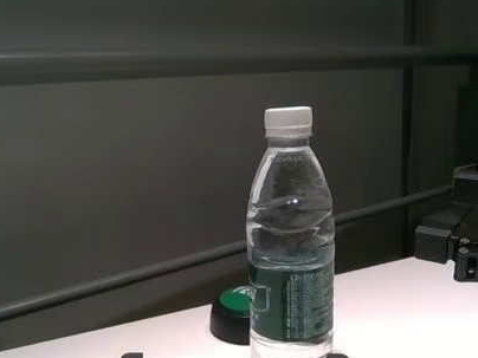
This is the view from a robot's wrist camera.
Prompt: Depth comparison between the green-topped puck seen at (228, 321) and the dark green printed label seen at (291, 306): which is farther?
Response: The green-topped puck, it's more distant.

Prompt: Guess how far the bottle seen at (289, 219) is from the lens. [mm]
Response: Around 296 millimetres.

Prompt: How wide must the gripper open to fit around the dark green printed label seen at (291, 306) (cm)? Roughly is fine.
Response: It's about 5 centimetres across.

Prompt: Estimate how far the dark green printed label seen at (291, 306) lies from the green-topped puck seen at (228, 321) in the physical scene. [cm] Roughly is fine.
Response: Just about 16 centimetres.

